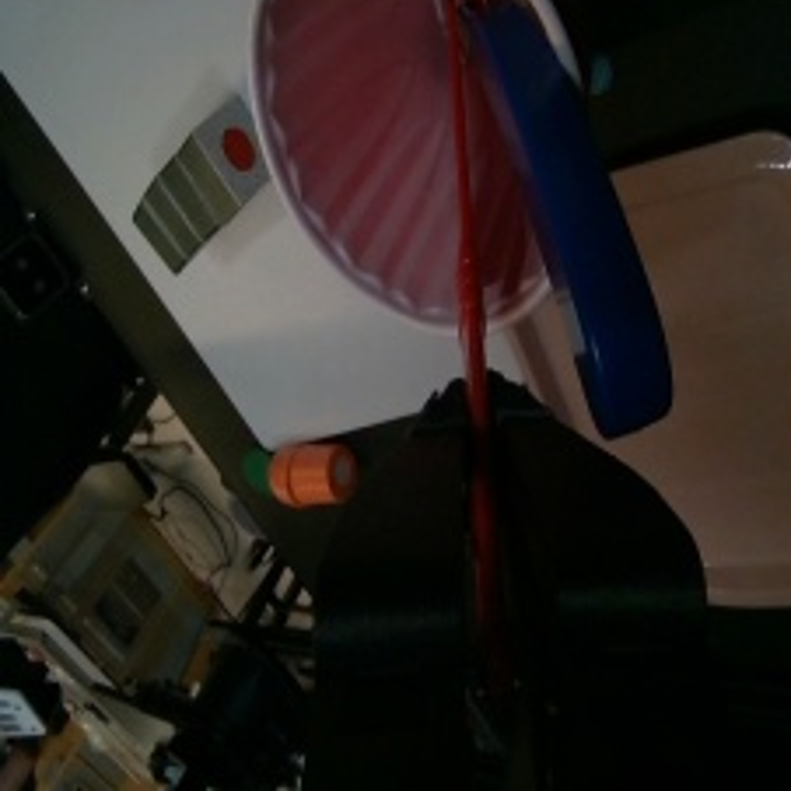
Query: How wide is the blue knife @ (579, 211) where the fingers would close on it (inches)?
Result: 0.6 inches.
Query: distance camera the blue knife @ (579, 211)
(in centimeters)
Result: 11.2 centimeters.
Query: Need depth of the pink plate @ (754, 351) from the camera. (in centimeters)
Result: 25.6 centimeters.
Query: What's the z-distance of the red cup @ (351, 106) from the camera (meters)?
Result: 0.198 meters.
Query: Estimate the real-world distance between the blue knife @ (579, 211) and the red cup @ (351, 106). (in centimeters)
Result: 11.4 centimeters.
